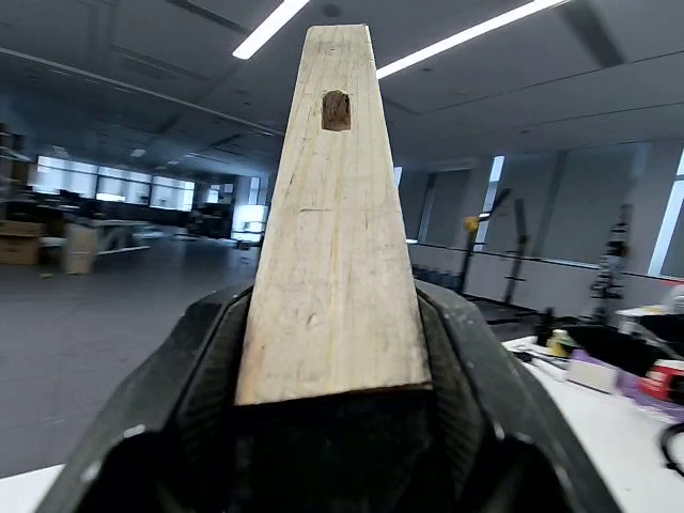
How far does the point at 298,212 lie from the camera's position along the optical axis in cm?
9.6

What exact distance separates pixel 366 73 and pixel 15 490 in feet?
1.63

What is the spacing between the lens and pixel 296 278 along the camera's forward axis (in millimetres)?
82

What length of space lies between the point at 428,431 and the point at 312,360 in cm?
2.7

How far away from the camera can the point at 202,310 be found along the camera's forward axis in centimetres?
7.1

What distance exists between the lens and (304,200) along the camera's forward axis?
9.8cm

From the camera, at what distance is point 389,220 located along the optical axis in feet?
0.31

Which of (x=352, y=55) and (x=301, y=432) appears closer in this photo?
(x=301, y=432)

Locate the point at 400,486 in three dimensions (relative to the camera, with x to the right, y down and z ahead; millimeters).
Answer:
(11, 41, 62)

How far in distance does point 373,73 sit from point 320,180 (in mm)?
63

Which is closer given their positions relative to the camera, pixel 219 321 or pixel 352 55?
pixel 219 321

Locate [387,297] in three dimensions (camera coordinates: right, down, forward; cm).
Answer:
(1.1, 0.6, 7.9)

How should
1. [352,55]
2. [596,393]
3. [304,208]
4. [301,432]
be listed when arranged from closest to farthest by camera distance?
[301,432]
[304,208]
[352,55]
[596,393]

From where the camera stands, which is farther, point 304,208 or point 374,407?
point 304,208

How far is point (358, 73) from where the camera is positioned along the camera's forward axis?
0.13m

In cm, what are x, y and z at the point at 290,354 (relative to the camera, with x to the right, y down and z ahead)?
(-1.1, 1.8, 7.1)

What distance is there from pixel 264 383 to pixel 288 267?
0.03 metres

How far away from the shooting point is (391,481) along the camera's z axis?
6.3cm

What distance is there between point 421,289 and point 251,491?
57 mm

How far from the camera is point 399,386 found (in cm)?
6.7

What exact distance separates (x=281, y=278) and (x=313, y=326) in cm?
1.6

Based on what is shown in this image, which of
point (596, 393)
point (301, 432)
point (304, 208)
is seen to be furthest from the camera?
point (596, 393)

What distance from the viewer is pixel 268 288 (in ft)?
0.27
